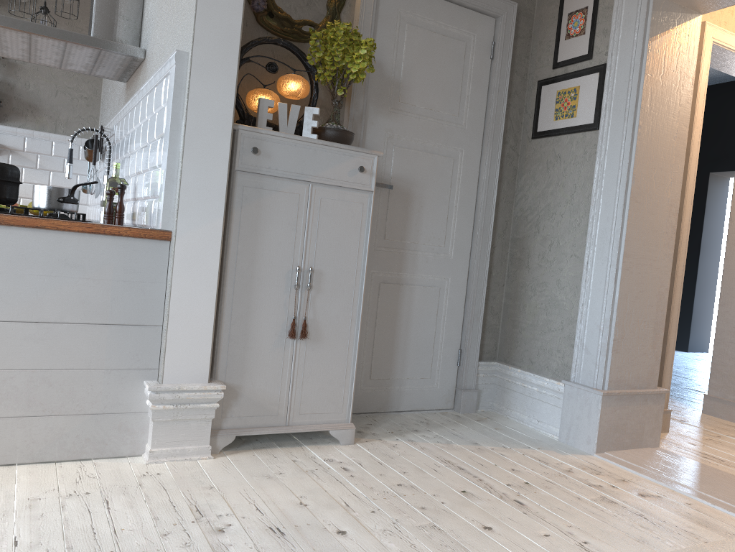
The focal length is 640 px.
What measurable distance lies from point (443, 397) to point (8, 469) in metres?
2.11

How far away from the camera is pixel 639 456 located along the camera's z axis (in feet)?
9.99

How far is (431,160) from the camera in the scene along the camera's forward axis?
338cm

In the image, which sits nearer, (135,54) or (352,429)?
(352,429)

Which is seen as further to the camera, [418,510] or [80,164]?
[80,164]

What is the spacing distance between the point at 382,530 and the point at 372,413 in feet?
4.43

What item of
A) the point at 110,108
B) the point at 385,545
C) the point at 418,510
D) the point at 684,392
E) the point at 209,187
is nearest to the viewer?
the point at 385,545

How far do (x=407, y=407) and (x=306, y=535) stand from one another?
1.58 m

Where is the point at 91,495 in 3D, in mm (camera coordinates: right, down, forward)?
(-960, 694, 2011)

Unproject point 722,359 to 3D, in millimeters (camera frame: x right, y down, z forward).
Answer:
(2151, 549, 4176)

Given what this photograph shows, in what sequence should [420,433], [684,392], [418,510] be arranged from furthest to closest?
[684,392] → [420,433] → [418,510]

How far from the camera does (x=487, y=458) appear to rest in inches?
110

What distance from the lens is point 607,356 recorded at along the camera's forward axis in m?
3.05

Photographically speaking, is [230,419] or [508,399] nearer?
[230,419]

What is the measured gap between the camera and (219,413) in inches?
99.1

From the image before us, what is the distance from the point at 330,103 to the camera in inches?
121

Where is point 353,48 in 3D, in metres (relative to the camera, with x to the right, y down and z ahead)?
(-0.18, -1.00, 2.79)

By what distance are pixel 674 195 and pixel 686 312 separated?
530cm

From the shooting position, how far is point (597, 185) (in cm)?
315

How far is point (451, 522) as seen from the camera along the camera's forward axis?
2.09m

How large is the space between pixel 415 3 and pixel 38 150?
11.3 ft

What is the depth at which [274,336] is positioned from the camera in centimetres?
261

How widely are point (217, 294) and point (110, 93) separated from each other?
2.97 meters
